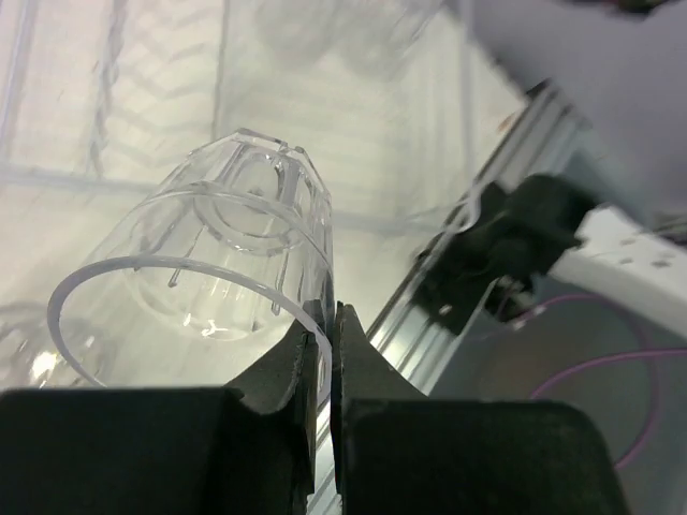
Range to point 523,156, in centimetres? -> Seen from the camera, point 523,156 lies at a depth of 55.6 cm.
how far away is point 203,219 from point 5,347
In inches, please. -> Point 5,347 and point 203,219 sit about 10.6 in from each other.
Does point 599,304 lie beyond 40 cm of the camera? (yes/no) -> yes
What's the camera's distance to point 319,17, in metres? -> Point 319,17 sits 0.469 m from the camera.
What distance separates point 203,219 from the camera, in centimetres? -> The depth of point 203,219 is 17.0 cm.
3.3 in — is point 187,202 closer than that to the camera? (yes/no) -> no
